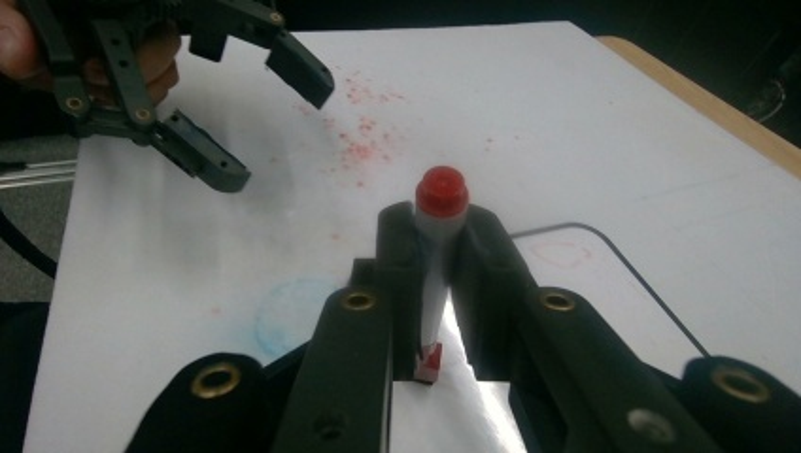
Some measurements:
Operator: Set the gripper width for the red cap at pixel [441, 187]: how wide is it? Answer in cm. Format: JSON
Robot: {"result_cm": 1.1}
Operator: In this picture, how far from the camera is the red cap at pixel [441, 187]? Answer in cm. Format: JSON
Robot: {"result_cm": 8.8}
